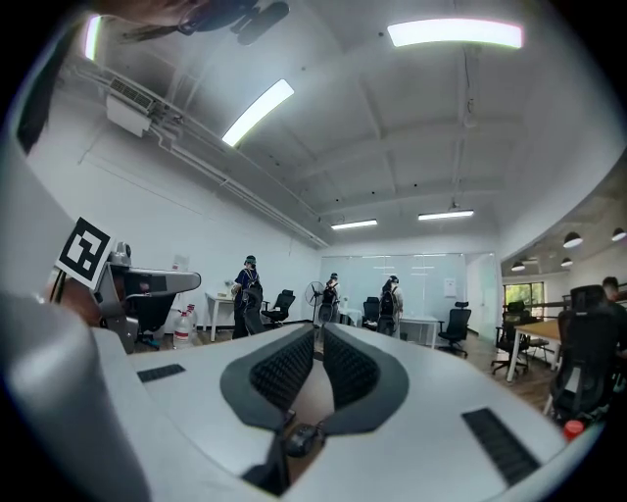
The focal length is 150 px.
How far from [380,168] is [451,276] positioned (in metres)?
3.08

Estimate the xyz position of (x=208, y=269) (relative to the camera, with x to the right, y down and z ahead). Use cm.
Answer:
(-203.5, 32.4, 240.8)

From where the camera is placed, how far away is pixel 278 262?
389.0 cm

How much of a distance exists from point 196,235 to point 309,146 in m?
2.73

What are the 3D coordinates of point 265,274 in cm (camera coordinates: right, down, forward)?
(-125.0, 54.8, 351.9)

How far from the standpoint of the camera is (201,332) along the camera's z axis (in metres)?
2.05

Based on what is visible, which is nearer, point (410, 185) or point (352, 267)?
point (410, 185)

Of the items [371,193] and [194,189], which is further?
[371,193]

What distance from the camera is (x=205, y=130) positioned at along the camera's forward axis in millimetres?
1734

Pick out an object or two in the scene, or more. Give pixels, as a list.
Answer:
- mouse [305,437]

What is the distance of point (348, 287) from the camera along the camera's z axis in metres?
4.35

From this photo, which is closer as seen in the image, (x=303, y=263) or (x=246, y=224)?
(x=246, y=224)

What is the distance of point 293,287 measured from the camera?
427.1 centimetres

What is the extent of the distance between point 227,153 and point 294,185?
1.82 m

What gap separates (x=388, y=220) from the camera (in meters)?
4.22

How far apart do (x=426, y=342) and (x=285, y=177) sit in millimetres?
5228

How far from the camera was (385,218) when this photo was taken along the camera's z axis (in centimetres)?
429.4

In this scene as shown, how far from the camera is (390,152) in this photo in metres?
2.33
